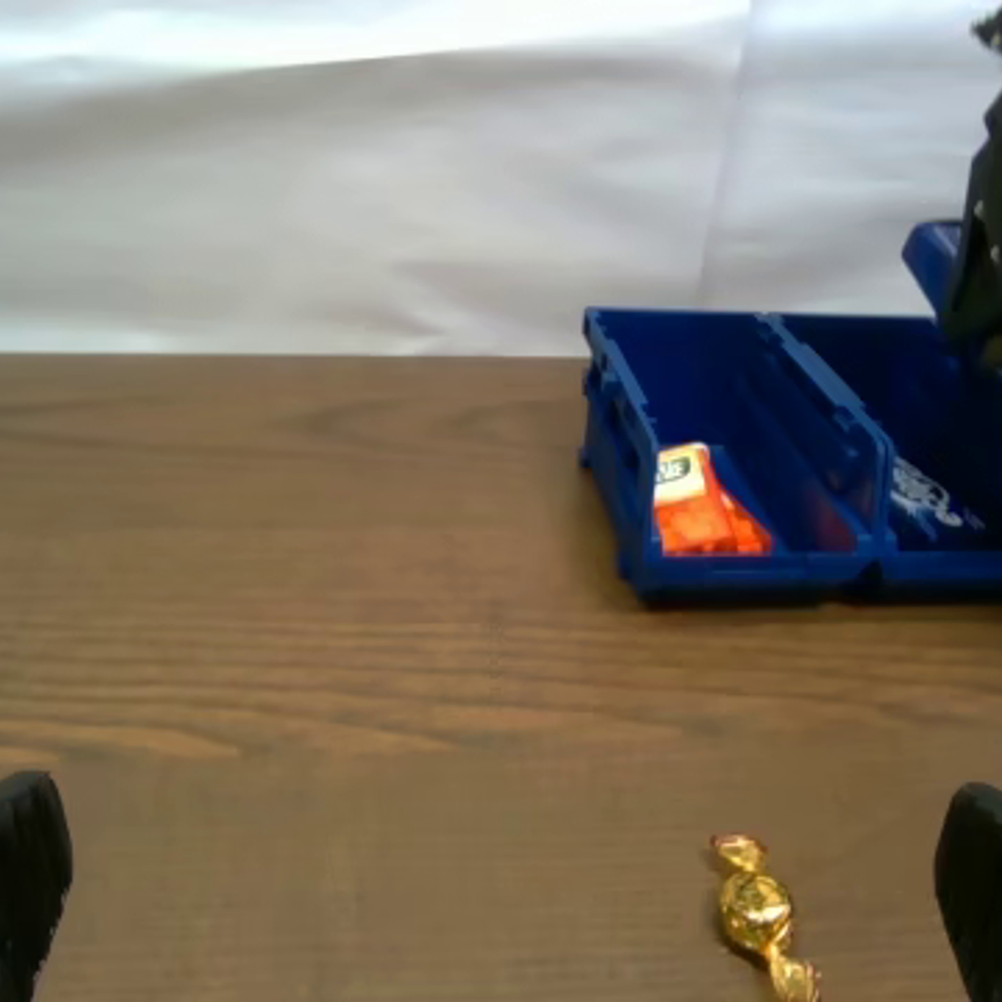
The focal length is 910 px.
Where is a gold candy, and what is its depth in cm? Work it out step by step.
Pixel: (755, 894)
Edges: (724, 933), (795, 908)
Size in pixels = √((795 - 724)² + (933 - 908)²) = 75 px
Physical size ≈ 2.2 cm
Depth = focal length × physical size / size in pixels = 910 × 2.2 / 75 = 26.7 cm
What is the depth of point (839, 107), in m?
0.531
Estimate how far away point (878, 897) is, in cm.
27.6
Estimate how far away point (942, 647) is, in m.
0.381
